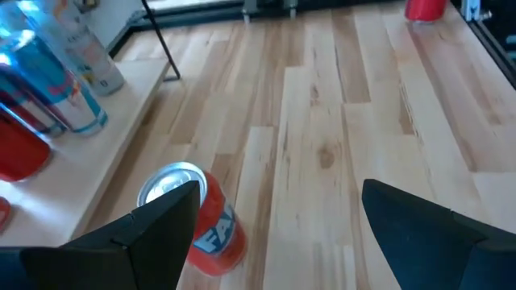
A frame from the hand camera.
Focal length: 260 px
The red can at column 24, row 149 — how far ahead of the fingertips along the approach axis?
=> 20.7 centimetres
How far does the red can at column 24, row 149 sit to either side of the jaws?
=> Left 30.7 centimetres
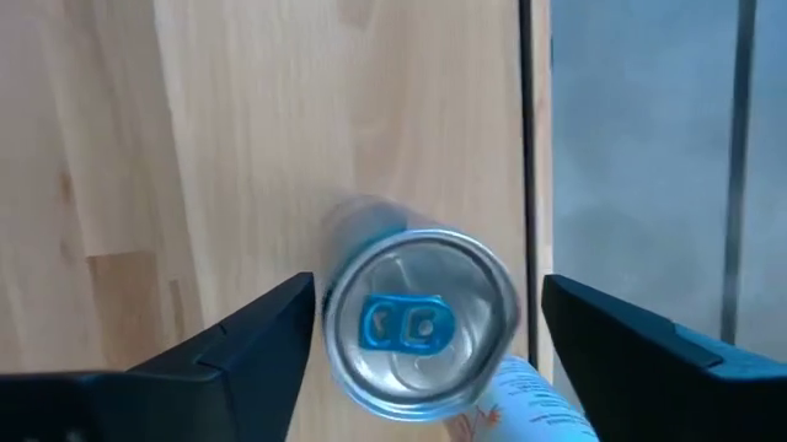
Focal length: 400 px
How far does the slim blue-and-silver can sit to either side of the jaws?
=> Left 0.5 centimetres
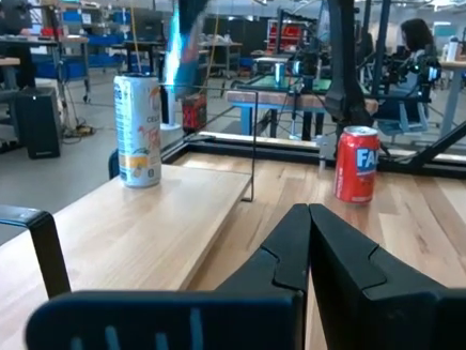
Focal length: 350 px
How far does the pale canned beverage at column 137, row 87 sit to either side of the jaws?
=> Left 19.3 centimetres
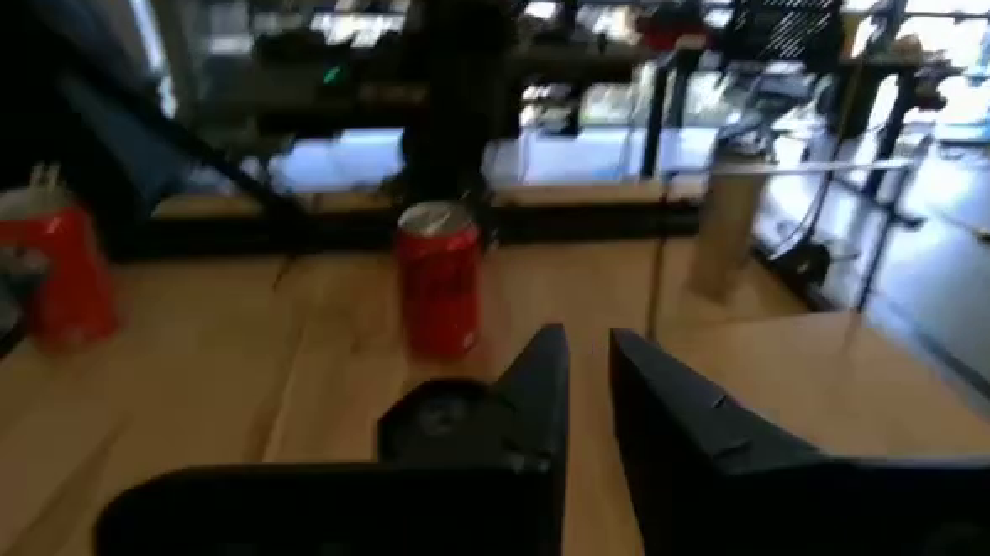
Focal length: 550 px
How far does the red can at column 439, row 252 sit to either side of the jaws?
=> Left 9.4 centimetres
